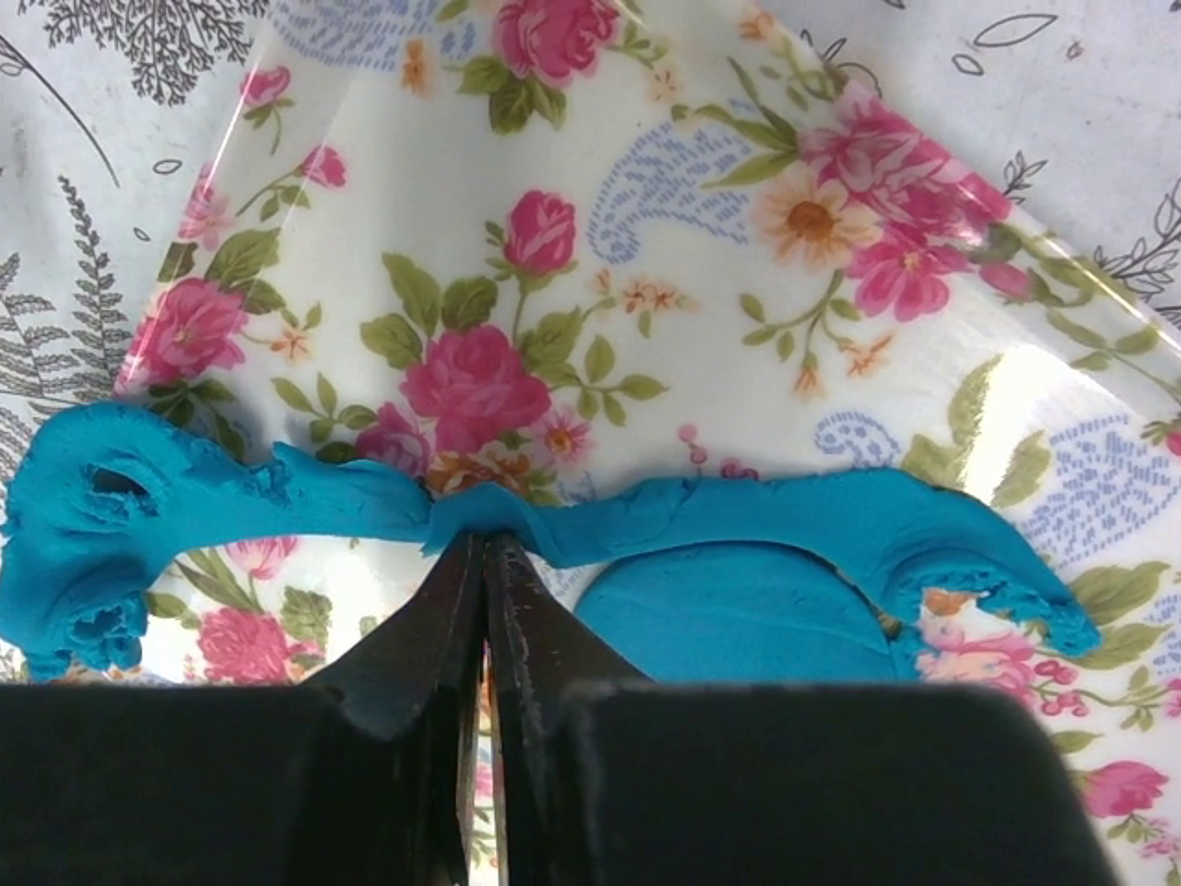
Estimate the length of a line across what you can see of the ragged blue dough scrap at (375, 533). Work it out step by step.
True size ≈ 18.1 cm
Endpoints: (8, 542), (1000, 519)
Size in the image = sqrt((1000 - 8)^2 + (542 - 519)^2) = 992 px
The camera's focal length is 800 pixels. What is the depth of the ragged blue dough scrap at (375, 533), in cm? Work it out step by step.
Distance = focal length * true size / size in the image = 800 * 18.1 / 992 = 14.6 cm
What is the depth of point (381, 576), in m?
0.169
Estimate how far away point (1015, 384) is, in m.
0.125
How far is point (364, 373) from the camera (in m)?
0.148
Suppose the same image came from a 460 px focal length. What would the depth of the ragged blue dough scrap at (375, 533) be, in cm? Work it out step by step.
Distance = focal length * true size / size in the image = 460 * 18.1 / 992 = 8.4 cm
